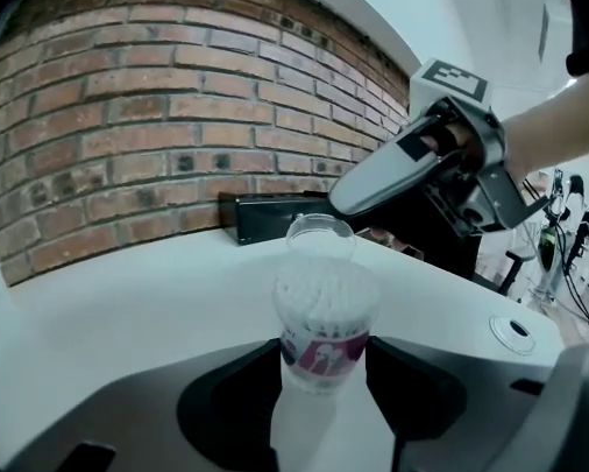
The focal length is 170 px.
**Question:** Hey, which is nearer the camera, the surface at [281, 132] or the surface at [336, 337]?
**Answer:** surface at [336, 337]

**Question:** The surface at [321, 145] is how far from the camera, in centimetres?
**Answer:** 50.7

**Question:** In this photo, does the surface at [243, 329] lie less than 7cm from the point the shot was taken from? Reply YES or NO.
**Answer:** NO

